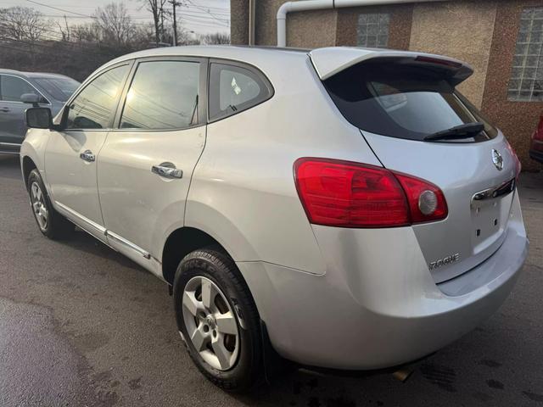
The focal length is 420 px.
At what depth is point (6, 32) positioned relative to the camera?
3978 cm

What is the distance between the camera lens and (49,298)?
10.4 feet

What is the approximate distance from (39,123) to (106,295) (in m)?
1.58

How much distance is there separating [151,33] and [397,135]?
176 feet

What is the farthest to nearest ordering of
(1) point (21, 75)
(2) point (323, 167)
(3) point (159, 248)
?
(1) point (21, 75) > (3) point (159, 248) > (2) point (323, 167)

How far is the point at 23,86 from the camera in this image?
7836 millimetres

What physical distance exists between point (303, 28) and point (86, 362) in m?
8.53

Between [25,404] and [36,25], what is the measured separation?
1931 inches

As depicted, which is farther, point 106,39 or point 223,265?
point 106,39

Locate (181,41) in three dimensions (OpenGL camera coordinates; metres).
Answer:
(-10.75, 19.33, -50.25)

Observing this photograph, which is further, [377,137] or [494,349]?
[494,349]

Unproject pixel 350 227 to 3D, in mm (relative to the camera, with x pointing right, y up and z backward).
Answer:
(296, -90, -1577)

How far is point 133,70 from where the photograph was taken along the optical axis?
288 centimetres

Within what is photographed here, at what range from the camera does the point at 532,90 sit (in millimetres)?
7977

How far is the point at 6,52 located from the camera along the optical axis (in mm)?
40094

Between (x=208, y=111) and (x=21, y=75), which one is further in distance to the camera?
(x=21, y=75)

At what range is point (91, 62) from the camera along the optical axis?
137ft

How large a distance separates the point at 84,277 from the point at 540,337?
11.1 ft

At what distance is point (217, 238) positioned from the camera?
6.42 feet

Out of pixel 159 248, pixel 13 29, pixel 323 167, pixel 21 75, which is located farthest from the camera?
pixel 13 29

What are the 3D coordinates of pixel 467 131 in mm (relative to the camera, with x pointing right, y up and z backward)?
(933, 340, -2006)

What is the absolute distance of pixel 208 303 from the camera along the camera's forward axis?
83.7 inches

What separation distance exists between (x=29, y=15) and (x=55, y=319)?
48.6 m
